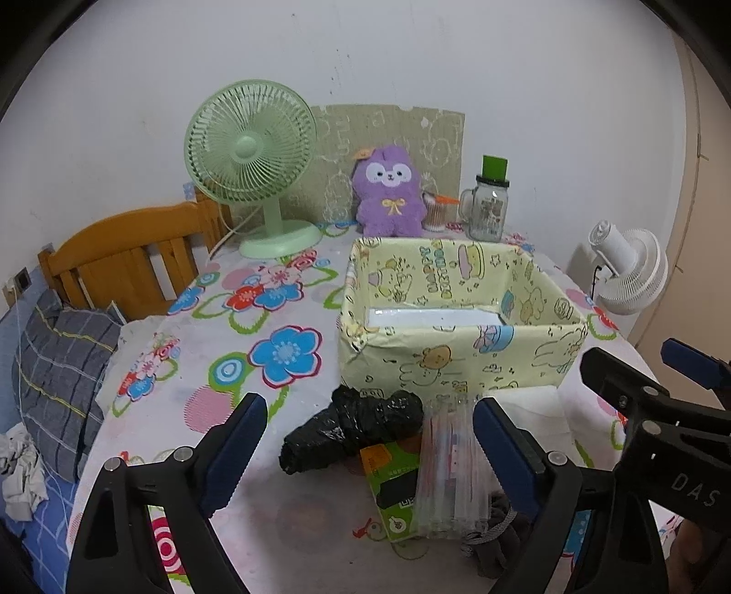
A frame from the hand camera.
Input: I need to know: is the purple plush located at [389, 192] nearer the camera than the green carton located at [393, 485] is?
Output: No.
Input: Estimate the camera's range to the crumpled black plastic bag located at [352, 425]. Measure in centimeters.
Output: 18.5 centimeters.
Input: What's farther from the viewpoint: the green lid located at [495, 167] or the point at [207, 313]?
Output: The green lid located at [495, 167].
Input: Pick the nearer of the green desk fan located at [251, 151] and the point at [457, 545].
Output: The point at [457, 545].
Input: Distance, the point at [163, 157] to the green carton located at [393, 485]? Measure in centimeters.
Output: 80.7 centimeters.
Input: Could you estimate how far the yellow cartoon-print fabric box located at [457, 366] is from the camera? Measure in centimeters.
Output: 18.8 centimeters.
